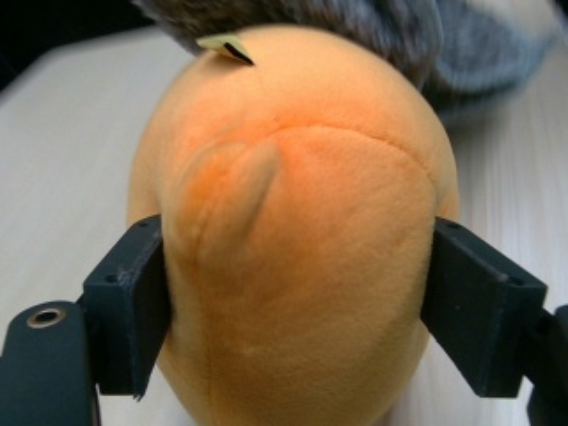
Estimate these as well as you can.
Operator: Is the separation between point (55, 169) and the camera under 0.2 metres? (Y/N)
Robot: N.
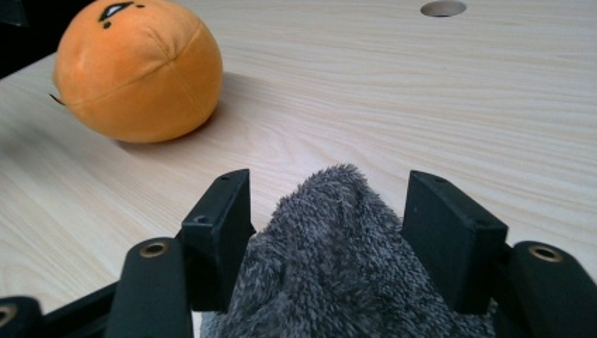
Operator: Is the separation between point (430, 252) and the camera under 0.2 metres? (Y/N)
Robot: Y.
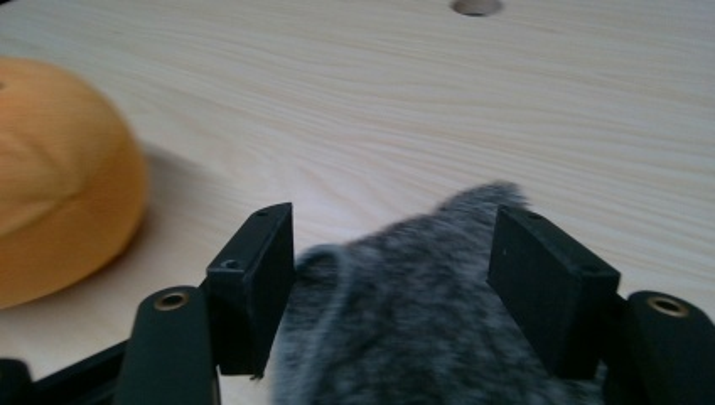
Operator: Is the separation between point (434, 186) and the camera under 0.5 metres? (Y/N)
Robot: Y.
